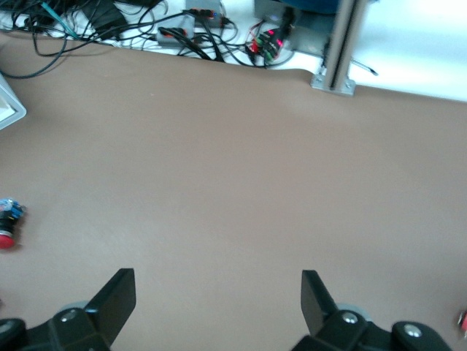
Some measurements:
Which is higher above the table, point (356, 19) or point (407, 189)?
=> point (356, 19)
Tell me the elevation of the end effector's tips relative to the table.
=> 25.0 cm
